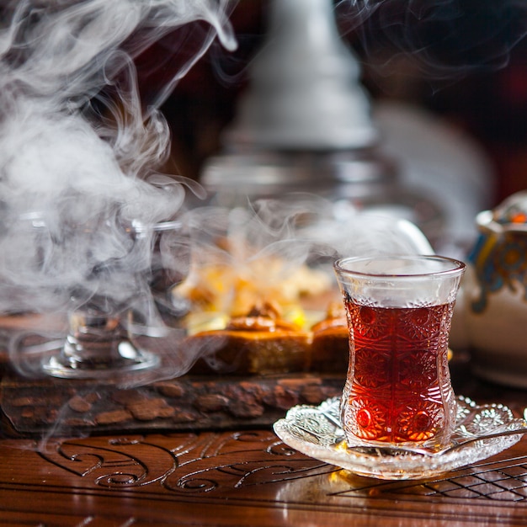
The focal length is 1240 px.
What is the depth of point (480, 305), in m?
0.731
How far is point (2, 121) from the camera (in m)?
0.749
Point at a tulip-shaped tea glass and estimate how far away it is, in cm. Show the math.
Position in the image: (398, 348)
Edges: (398, 444), (400, 256)
Size in pixels = √((400 - 398)² + (444 - 256)²) = 188 px
True size ≈ 8.9 cm
Distance = focal length · true size / size in pixels = 1240 · 8.9 / 188 = 58.7 cm
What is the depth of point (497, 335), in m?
0.718
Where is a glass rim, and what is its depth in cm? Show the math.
Position in the image: (409, 258)
Edges: (333, 266), (465, 266)
Size in pixels = 465 - 333 = 132 px
True size ≈ 6.3 cm
Distance = focal length · true size / size in pixels = 1240 · 6.3 / 132 = 59.2 cm
